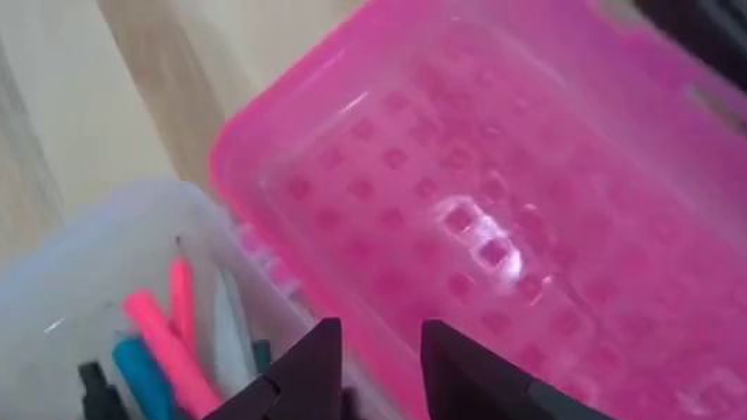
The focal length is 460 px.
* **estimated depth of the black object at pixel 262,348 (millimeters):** 153
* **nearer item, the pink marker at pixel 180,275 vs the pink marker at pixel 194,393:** pink marker at pixel 194,393
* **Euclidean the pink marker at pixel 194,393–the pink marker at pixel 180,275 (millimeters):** 43
